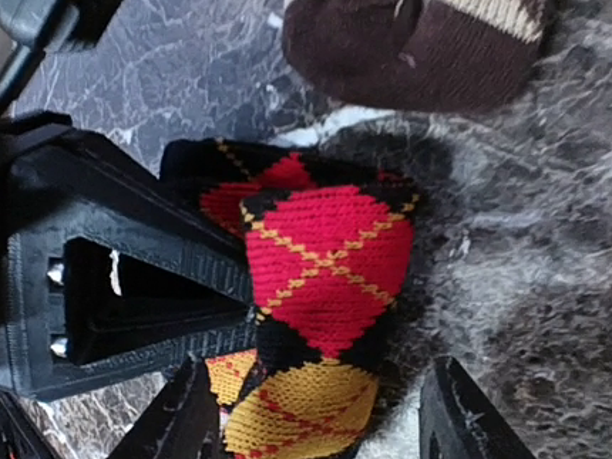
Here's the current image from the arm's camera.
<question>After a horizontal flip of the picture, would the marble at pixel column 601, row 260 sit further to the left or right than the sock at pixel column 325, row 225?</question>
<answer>left</answer>
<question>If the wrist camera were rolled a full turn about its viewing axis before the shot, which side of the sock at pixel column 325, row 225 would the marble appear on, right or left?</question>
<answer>right</answer>
